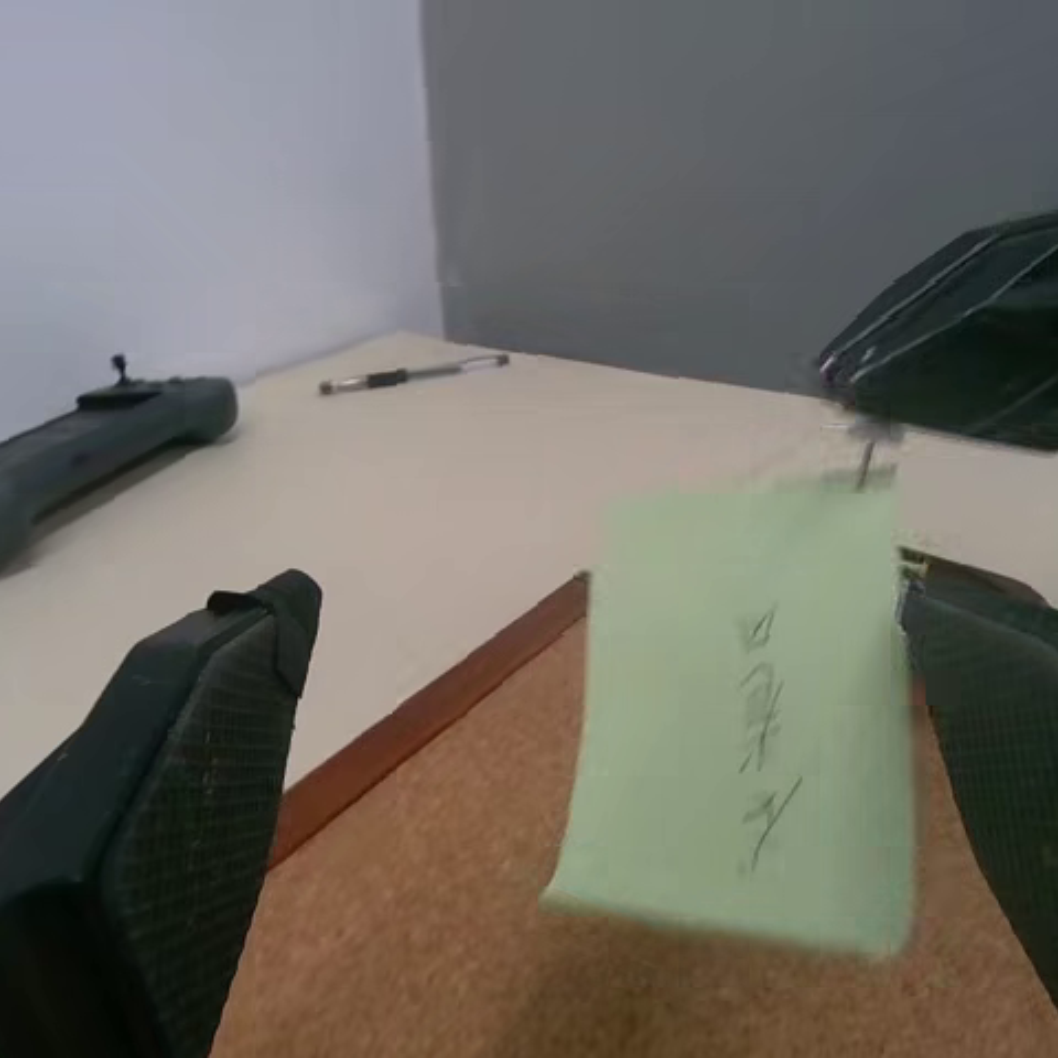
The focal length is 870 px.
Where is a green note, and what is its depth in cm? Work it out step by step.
Position in the image: (741, 794)
Endpoints: (724, 931), (792, 486)
Size in pixels = √((792 - 724)² + (931 - 486)²) = 450 px
Real size ≈ 6.4 cm
Depth = focal length × real size / size in pixels = 870 × 6.4 / 450 = 12.4 cm
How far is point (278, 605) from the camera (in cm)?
9.2
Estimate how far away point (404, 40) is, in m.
0.717
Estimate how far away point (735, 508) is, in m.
0.136
